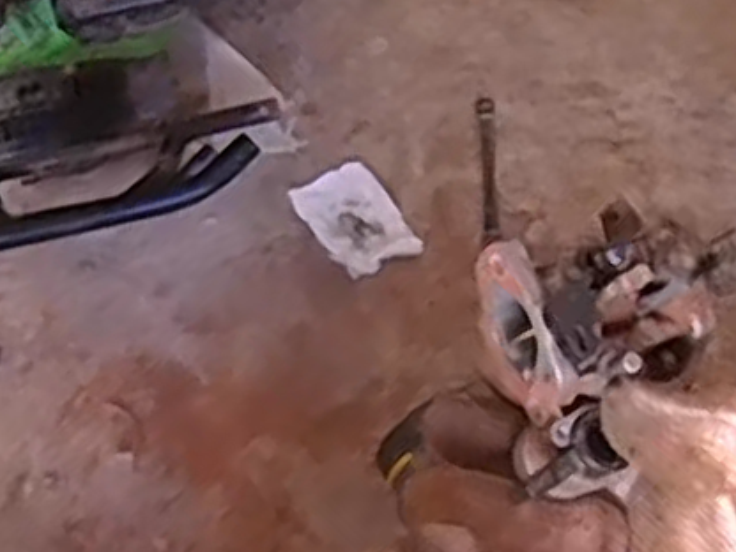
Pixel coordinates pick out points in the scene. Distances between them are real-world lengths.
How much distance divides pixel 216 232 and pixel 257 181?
0.069m

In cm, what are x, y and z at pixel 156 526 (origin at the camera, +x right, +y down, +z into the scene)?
(-17.5, 20.7, 93.1)

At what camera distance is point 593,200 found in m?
1.076

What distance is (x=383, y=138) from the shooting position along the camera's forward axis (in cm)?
115.4

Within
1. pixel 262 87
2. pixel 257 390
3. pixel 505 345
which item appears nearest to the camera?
pixel 505 345

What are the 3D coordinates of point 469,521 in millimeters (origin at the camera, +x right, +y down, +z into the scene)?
(29, 71, 325)

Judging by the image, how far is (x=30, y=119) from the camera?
897mm

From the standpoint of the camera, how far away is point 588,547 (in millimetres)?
334

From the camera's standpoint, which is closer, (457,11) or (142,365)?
(142,365)

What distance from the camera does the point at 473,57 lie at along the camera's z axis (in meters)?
1.225

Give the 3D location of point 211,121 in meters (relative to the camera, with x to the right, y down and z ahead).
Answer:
(-0.151, -0.150, 1.087)

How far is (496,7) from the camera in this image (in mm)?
1261

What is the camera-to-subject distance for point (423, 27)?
1.251 m

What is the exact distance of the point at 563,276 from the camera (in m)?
0.325

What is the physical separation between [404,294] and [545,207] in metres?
0.169

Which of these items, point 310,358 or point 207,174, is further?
point 310,358

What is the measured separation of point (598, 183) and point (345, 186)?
0.248 meters

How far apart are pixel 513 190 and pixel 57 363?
46.2cm

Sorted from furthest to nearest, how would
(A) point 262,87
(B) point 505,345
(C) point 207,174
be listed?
(A) point 262,87
(C) point 207,174
(B) point 505,345

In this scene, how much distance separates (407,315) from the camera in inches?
39.95

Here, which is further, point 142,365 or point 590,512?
point 142,365

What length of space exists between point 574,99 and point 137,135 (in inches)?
17.88

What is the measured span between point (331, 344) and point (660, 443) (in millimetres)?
721
